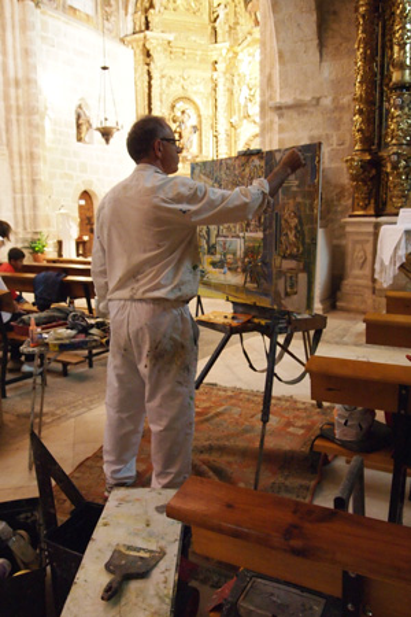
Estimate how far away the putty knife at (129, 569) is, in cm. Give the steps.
Edges: (101, 593), (165, 553)
Physical size parallel to the image plane: about 20.1 cm
Size in pixels = sqrt((165 - 101)^2 + (593 - 553)^2) = 75 px
Focal length: about 520 px
Depth = focal length * physical size / size in pixels = 520 * 20.1 / 75 = 139.4 cm
